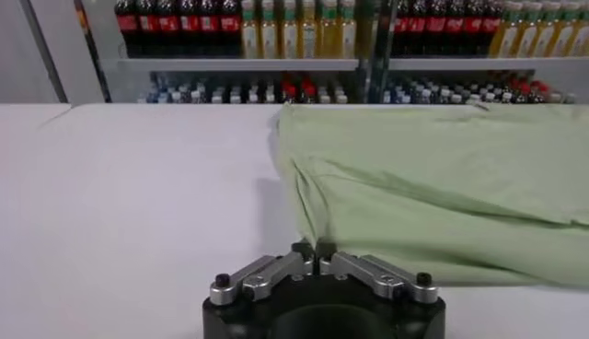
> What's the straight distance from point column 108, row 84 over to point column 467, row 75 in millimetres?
1393 millimetres.
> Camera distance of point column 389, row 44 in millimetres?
1032 millimetres.
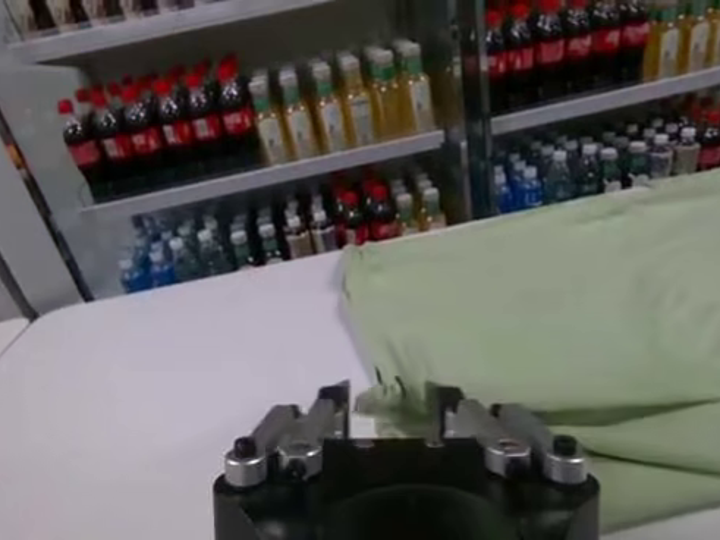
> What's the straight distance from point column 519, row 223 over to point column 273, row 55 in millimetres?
1075 millimetres.
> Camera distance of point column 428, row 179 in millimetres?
1295 millimetres.
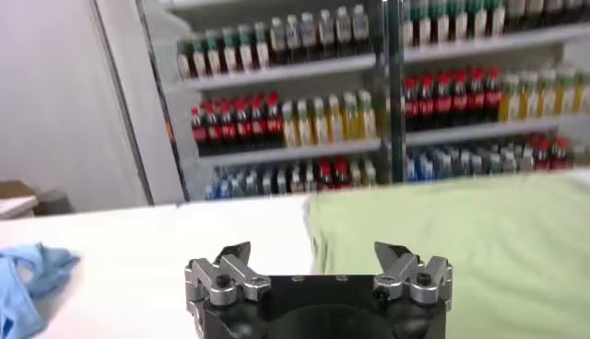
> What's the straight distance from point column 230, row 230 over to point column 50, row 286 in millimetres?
272 millimetres.
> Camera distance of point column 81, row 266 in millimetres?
492 millimetres.
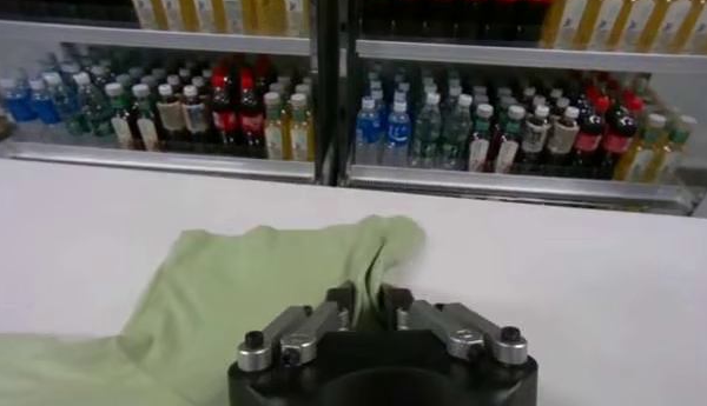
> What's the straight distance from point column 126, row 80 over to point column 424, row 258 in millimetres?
958 millimetres.
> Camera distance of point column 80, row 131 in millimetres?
1107 millimetres.
